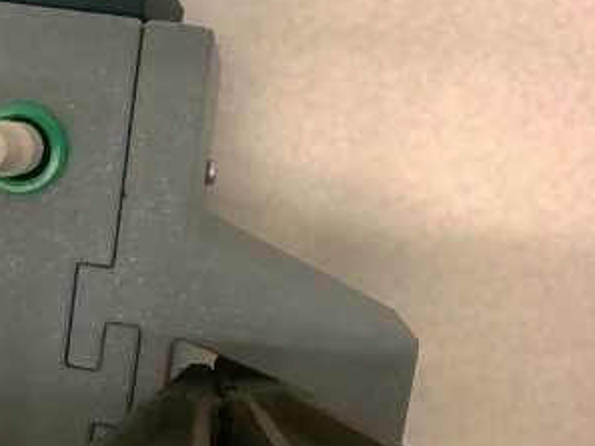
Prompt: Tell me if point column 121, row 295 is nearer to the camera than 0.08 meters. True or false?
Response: false

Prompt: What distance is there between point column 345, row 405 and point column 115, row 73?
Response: 0.058 meters

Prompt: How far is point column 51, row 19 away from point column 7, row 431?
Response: 0.061 meters

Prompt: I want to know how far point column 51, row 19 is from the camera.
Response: 0.112 meters

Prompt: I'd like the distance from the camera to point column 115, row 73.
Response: 0.115 meters

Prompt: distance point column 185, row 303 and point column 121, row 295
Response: 0.009 meters

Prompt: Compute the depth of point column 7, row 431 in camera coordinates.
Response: 0.123 meters

